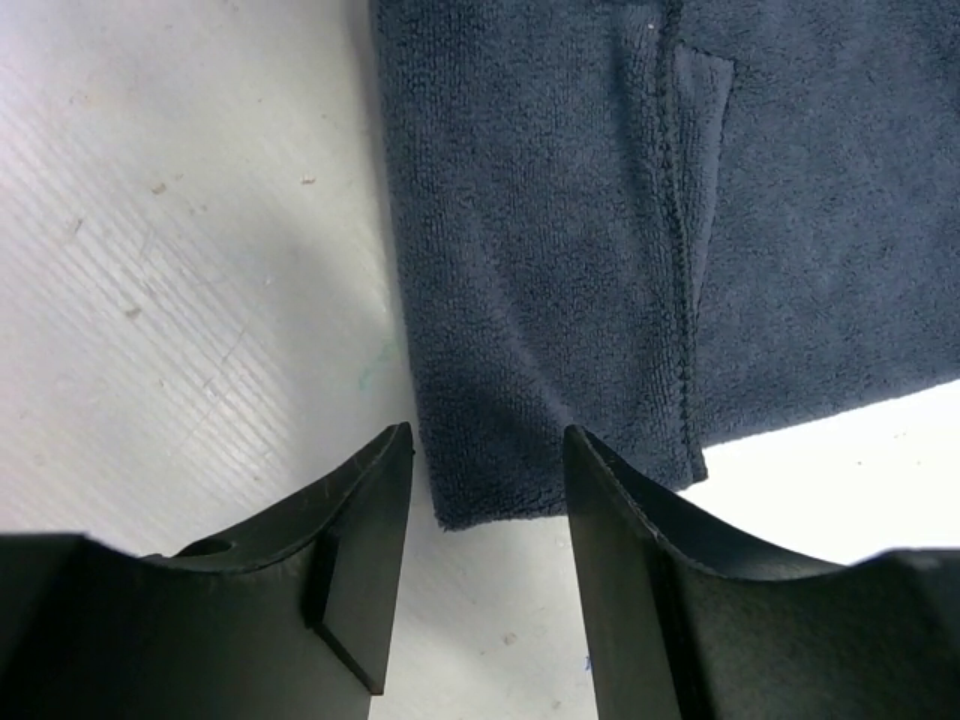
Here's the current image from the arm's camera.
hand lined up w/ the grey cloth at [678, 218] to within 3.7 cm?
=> nope
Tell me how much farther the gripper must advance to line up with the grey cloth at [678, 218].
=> Looks like 2.3 in.
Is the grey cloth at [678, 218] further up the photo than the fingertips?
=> Yep.
